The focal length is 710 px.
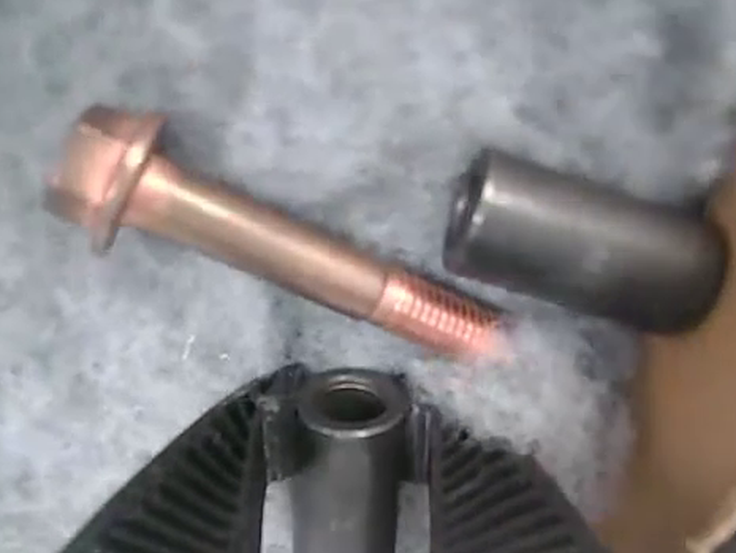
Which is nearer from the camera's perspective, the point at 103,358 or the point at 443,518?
the point at 443,518

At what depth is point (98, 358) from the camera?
11.8cm

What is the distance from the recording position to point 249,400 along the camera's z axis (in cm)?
11.4

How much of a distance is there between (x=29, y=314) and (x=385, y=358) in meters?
0.057

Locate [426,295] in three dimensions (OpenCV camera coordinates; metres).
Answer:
(0.009, 0.003, 0.106)

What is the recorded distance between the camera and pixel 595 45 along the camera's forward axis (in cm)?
10.0

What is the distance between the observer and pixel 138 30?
0.323 ft

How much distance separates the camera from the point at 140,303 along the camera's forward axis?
11.4 centimetres

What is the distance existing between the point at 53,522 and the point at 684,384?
11.0cm

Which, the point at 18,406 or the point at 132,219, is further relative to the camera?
the point at 18,406

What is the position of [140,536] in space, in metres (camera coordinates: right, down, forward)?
(-0.027, 0.031, 0.087)

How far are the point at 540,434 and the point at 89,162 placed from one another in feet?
0.270

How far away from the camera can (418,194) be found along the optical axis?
10.8 cm

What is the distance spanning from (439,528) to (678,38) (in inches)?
2.96

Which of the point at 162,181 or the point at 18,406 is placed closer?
the point at 162,181

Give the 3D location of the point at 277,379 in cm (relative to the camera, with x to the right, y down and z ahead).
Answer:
(-1.5, 1.7, 11.7)

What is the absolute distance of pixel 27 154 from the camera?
0.343 feet

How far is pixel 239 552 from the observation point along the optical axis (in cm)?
9.1

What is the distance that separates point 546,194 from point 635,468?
52 mm

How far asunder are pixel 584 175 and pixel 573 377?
34 mm

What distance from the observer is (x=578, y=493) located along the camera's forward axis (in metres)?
0.126
